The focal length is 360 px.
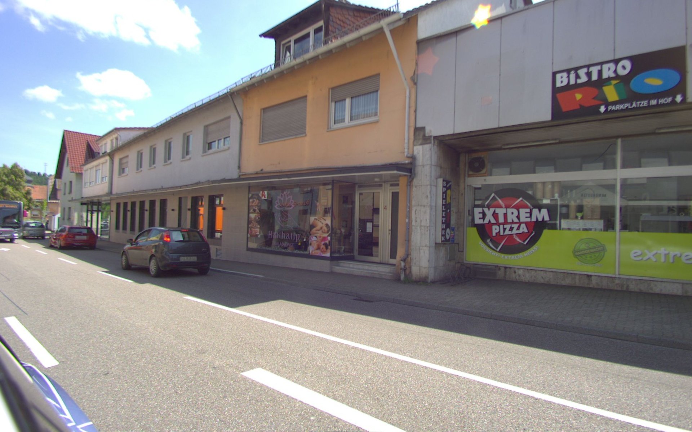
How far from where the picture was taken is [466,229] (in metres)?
9.77

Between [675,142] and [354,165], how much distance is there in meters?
7.59

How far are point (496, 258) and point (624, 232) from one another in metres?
2.67

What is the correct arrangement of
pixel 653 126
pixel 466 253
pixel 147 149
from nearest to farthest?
pixel 653 126 < pixel 466 253 < pixel 147 149

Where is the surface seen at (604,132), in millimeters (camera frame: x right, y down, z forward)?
(5672, -1718, 7725)

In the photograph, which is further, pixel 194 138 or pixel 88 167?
pixel 88 167

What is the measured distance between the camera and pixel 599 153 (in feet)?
31.2

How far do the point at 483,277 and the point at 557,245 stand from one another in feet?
6.26

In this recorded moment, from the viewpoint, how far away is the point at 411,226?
9.25 metres

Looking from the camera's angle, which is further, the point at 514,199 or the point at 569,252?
the point at 514,199

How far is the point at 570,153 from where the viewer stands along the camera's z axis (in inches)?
376

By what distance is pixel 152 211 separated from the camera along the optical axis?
72.2ft

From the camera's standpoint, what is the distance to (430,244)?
8905mm

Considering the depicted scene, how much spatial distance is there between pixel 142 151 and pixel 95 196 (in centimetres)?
1196

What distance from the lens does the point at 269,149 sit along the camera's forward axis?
1316 cm

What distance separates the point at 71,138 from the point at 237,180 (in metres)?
39.0

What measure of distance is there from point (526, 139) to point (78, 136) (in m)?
49.6

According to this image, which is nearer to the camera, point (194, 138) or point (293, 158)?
point (293, 158)

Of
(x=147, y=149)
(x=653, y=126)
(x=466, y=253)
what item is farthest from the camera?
(x=147, y=149)

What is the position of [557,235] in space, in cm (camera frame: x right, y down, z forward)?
(508, 46, 842)

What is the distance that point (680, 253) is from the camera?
710cm

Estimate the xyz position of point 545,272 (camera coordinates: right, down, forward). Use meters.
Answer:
(4.87, 1.33, 8.55)

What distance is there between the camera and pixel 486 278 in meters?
9.41
